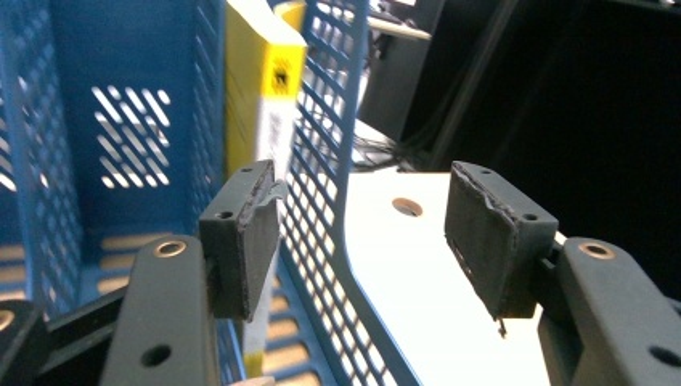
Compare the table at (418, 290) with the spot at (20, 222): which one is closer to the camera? Of the table at (418, 290) and the spot at (20, 222), the shallower in depth is the spot at (20, 222).
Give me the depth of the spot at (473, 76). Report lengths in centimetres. Relative to the camera, the spot at (473, 76) sits at a depth of 149.6 cm.
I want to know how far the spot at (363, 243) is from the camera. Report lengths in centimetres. The image puts the spot at (363, 243) at a depth of 39.9 cm.
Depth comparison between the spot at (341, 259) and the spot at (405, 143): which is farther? Of the spot at (341, 259) and the spot at (405, 143), the more distant from the viewpoint is the spot at (405, 143).
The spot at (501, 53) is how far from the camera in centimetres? The depth of the spot at (501, 53) is 143.7 cm.
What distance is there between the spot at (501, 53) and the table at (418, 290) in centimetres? The distance from the spot at (501, 53) to the table at (418, 290) is 140.2 cm.
